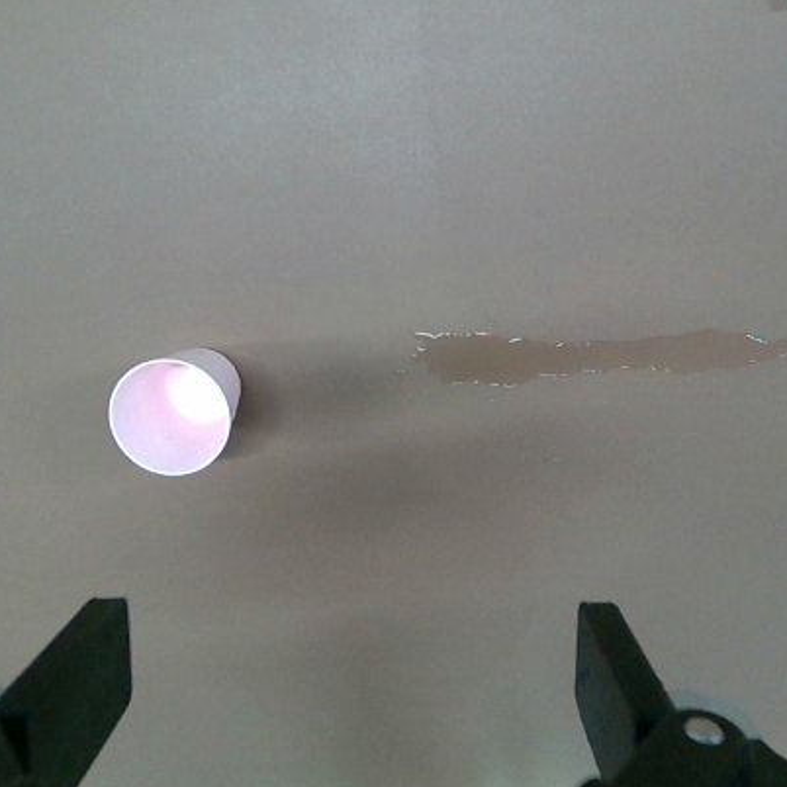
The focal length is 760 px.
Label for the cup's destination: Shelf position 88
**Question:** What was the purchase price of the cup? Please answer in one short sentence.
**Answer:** The price of the cup cannot be determined from the photo.

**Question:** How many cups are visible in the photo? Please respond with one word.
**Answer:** One

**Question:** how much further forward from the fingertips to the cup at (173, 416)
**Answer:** About 14.7 inches.

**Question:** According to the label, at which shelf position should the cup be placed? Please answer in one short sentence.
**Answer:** The cup should be placed at shelf position 88.

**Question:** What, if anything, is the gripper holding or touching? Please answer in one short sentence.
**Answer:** The gripper does not appear to be holding anything.

